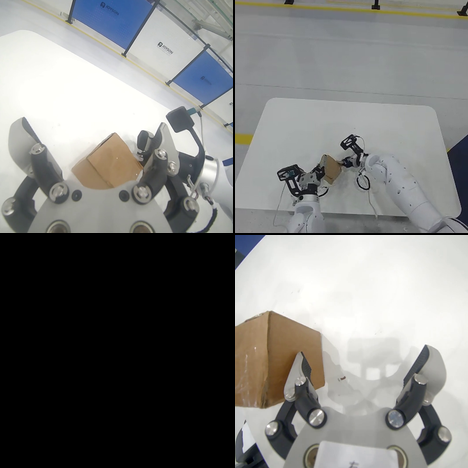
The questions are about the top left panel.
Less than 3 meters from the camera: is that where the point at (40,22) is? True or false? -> True
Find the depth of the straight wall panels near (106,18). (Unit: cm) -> 230.6
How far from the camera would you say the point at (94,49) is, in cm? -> 221.4
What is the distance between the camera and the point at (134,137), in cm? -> 36.7
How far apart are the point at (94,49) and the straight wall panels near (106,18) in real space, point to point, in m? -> 0.768
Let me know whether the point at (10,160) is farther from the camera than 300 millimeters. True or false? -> False
